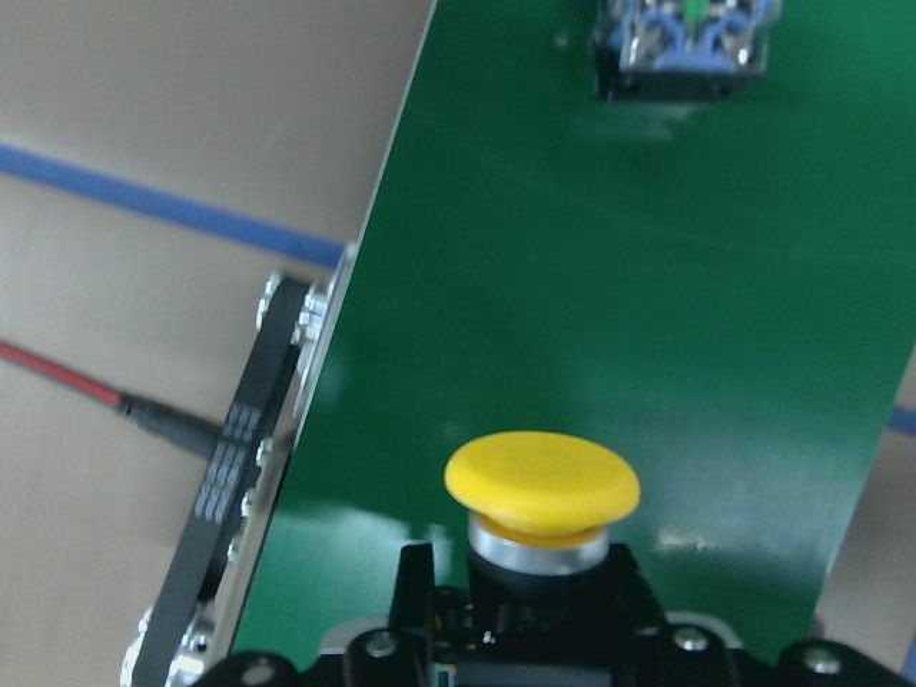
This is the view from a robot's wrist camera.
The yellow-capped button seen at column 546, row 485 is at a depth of 11.4 cm.
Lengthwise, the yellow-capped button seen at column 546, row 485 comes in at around 3.5 cm.
